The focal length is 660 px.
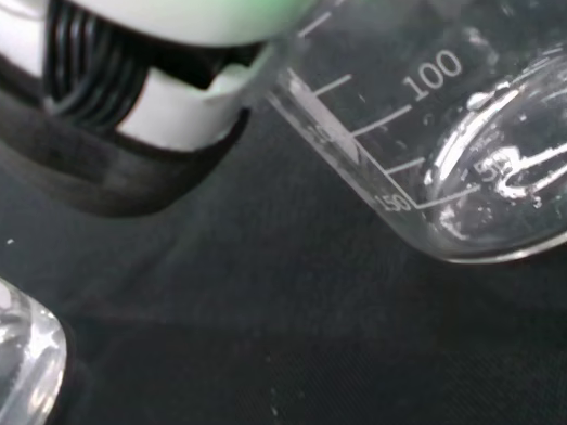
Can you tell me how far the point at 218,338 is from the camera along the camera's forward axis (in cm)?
15.9

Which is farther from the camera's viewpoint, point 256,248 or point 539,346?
point 256,248

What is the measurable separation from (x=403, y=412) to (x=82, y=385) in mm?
95

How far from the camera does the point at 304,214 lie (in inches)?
6.68

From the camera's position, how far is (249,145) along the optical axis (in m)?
0.206

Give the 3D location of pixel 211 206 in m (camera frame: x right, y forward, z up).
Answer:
(-0.021, 0.197, 0.002)

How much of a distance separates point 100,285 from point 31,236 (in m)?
0.064

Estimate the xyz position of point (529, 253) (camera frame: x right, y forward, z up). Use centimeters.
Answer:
(4.6, 12.4, -0.8)

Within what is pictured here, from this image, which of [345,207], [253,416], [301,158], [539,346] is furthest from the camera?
[301,158]

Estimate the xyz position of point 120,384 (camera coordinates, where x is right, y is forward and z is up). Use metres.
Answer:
(-0.040, 0.169, -0.043)

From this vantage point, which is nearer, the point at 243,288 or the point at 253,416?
the point at 253,416

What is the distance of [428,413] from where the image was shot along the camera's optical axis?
11.6 cm

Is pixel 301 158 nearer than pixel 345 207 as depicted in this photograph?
No

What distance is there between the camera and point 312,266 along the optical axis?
156 millimetres

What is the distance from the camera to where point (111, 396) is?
0.168m

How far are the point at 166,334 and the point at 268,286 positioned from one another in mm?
31

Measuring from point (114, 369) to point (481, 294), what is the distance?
0.323 feet

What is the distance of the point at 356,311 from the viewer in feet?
0.458

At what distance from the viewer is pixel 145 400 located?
0.526 feet

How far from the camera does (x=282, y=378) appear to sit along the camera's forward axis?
140 millimetres

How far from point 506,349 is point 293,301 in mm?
52

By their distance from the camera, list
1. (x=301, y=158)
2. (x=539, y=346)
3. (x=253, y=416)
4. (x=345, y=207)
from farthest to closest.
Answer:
1. (x=301, y=158)
2. (x=345, y=207)
3. (x=253, y=416)
4. (x=539, y=346)
